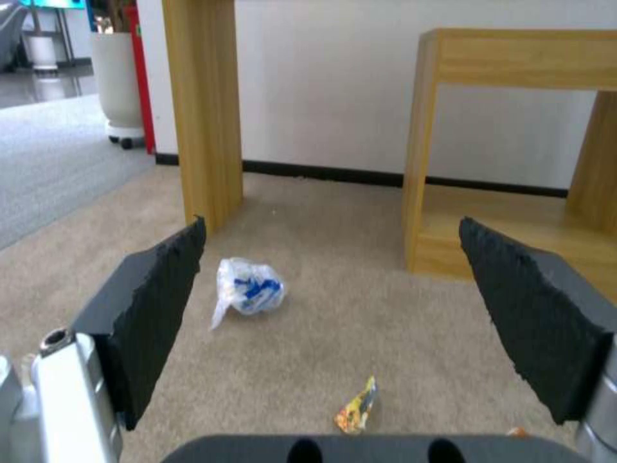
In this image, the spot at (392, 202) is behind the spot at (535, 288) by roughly 116.7 cm.
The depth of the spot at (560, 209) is 100.0 cm.
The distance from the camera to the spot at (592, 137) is 97.1 cm.
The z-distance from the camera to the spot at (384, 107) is 132.8 cm.
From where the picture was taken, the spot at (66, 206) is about 119.7 cm away.
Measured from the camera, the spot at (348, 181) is 143.3 cm away.
